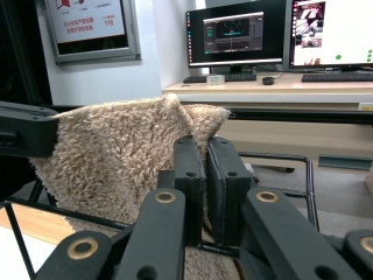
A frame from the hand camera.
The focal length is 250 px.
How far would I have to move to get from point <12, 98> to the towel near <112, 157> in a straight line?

1.62 metres.

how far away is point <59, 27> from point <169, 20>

0.66 metres.

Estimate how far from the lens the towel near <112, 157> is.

0.14 metres.

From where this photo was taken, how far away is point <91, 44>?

1.45 metres.

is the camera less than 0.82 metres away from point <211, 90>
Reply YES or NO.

NO.

